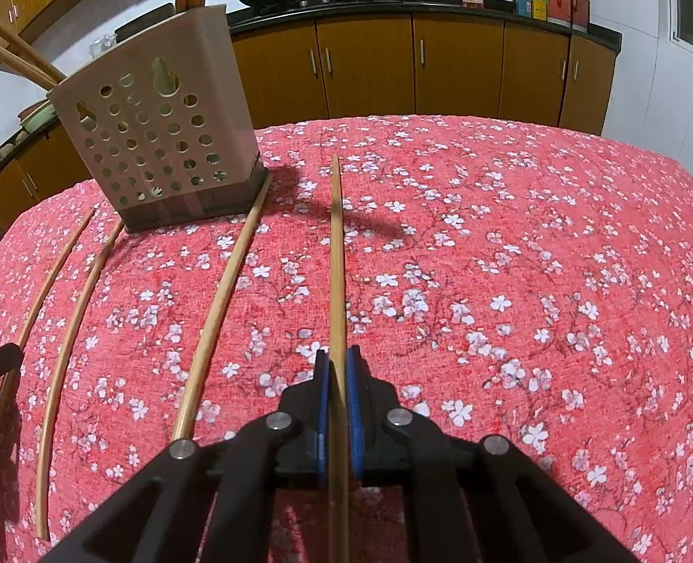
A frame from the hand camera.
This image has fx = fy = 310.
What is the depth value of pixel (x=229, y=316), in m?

Approximately 0.152 m.

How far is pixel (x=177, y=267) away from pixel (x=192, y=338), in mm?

Estimated: 60 mm.

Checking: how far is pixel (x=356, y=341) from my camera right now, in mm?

It's about 138 mm away.

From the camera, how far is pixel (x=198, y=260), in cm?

About 18.3 cm from the camera.

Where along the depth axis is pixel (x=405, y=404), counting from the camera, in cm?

Estimated at 11.6 cm.

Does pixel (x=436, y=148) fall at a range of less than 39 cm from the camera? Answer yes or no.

yes

